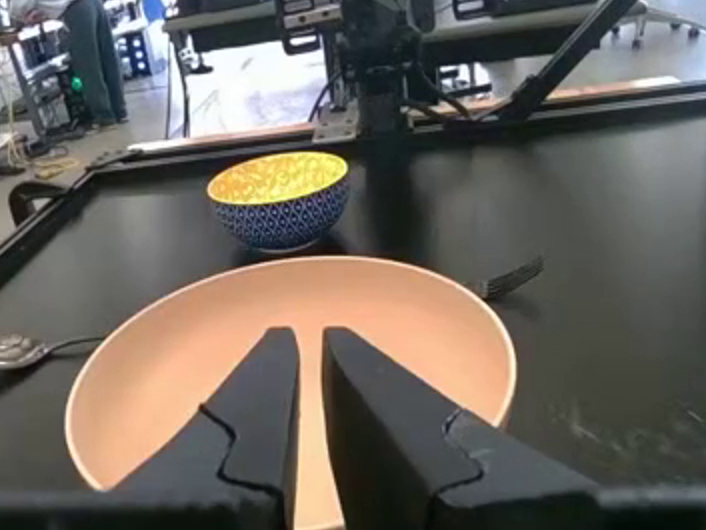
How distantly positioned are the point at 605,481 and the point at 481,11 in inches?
16.91

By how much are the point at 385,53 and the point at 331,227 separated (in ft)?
0.814

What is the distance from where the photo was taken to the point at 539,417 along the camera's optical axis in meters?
0.347

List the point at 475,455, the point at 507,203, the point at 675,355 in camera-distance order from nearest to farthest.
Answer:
the point at 475,455
the point at 675,355
the point at 507,203

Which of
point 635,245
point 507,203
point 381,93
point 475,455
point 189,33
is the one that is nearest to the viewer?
point 475,455

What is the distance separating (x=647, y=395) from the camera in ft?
1.167

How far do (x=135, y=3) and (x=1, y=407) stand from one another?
5.133 meters

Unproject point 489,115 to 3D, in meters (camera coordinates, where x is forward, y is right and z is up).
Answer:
(0.769, 0.153, 0.172)

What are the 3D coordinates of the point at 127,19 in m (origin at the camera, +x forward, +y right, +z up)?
(4.917, -1.802, 1.971)

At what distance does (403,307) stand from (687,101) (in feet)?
1.707

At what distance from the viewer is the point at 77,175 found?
2.559ft

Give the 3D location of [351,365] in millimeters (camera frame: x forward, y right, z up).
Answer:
(90, -1, -14)

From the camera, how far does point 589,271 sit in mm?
471

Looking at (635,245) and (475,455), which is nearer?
(475,455)

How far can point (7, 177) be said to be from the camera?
3897 millimetres

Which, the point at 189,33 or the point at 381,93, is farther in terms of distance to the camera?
the point at 189,33

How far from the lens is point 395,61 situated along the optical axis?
73.5cm

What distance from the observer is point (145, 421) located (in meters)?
0.329

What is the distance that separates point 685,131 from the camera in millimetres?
693

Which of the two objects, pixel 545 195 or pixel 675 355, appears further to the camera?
pixel 545 195

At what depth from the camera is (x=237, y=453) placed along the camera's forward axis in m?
0.064

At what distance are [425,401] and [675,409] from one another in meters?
0.307

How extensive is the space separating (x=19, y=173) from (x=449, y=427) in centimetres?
446.4
